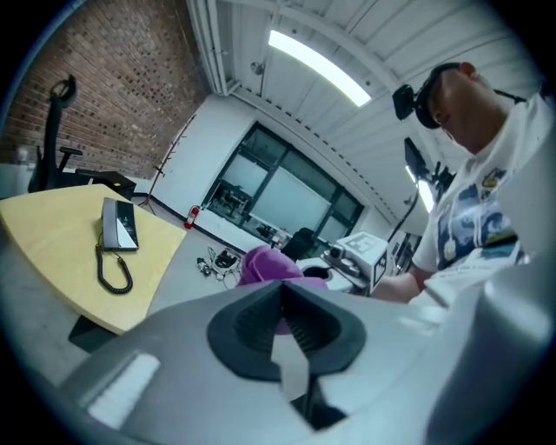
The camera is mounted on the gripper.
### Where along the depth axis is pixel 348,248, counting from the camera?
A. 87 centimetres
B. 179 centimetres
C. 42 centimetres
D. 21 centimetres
D

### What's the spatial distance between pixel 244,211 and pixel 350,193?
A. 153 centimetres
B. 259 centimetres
B

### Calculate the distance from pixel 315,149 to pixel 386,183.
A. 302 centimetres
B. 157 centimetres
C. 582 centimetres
B

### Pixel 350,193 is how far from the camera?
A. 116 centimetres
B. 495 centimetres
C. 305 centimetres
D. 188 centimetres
C

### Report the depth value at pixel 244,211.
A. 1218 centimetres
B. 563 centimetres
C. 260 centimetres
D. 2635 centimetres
C

